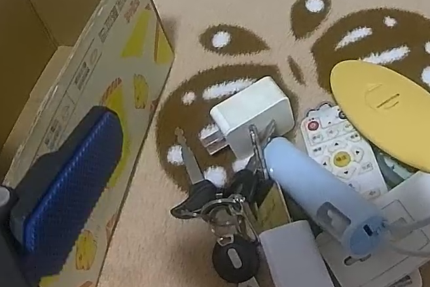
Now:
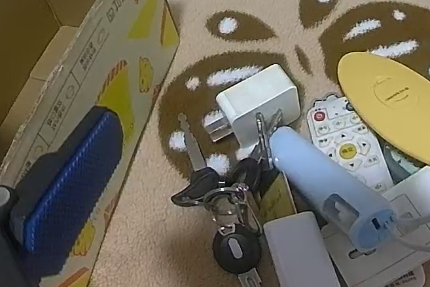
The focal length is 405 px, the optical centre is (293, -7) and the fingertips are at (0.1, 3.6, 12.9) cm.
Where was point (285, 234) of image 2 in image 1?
[280, 243]
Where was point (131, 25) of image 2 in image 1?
[124, 44]
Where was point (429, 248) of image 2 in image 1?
[422, 253]
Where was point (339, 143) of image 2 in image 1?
[333, 152]
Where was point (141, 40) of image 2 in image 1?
[134, 58]
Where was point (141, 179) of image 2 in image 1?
[140, 194]
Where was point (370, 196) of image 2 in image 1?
[360, 203]
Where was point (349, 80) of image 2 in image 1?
[341, 88]
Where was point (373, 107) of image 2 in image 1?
[365, 115]
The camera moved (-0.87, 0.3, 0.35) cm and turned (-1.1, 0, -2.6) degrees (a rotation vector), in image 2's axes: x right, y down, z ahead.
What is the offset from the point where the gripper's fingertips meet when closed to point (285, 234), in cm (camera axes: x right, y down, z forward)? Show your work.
In image 1: (280, 243)
Lens distortion: too large to triangulate
Depth ~ 18.3 cm
Right of the camera ~ -0.4 cm
Down from the camera ~ 12.5 cm
Offset = (right, down, depth) - fingertips = (-0.4, 12.5, 18.3) - (0.1, 3.6, 12.9) = (-0.5, 8.9, 5.4) cm
Between the fingers? no
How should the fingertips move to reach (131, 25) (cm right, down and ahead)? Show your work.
In image 1: (124, 44)
Lens distortion: too large to triangulate
Depth ~ 25.9 cm
Right of the camera ~ -11.0 cm
Down from the camera ~ 2.2 cm
Offset = (right, down, depth) - fingertips = (-11.0, 2.2, 25.9) - (0.1, 3.6, 12.9) = (-11.1, -1.4, 13.0) cm
Between the fingers? no
